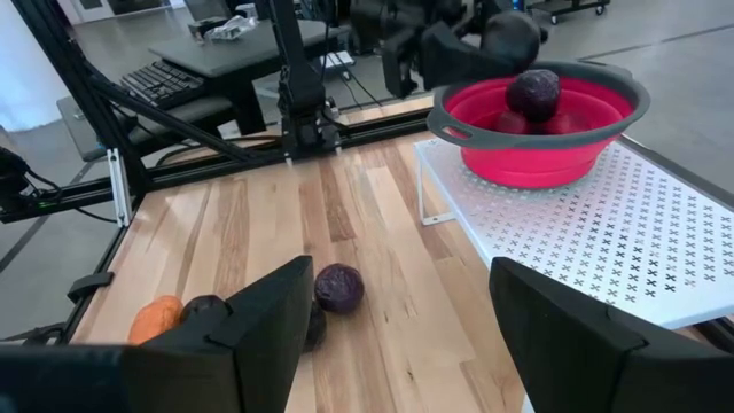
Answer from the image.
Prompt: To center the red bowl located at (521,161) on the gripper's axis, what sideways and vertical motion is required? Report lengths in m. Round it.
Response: The sideways and vertical offset from the gripper's axis to the red bowl located at (521,161) is 0.13 m right and 0.03 m down.

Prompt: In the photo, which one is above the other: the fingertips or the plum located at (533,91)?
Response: In the photo, the plum located at (533,91) is above the fingertips.

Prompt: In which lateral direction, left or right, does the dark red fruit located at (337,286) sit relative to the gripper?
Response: Easy: left.

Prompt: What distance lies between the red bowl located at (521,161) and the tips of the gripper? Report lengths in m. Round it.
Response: My estimate: 0.28 m.

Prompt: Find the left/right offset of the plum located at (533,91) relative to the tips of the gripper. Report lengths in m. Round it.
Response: Looks like 0.17 m right.

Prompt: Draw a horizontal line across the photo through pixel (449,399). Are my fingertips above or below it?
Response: In the photo, the fingertips are above pixel (449,399).

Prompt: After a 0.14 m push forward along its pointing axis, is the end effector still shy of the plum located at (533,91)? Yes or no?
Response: Yes.

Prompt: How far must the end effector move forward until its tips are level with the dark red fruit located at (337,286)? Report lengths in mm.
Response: 285 mm forward.

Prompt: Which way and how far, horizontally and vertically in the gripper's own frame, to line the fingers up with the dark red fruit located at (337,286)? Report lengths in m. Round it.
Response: Move the gripper 0.05 m left and 0.19 m down.

